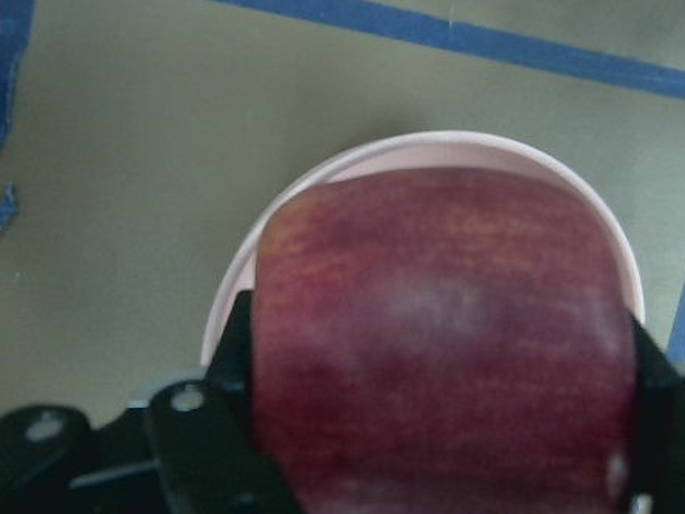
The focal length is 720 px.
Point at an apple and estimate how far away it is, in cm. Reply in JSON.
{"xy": [444, 379], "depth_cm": 11.2}
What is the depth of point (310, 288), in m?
0.119
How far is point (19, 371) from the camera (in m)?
0.218
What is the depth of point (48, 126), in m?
0.208
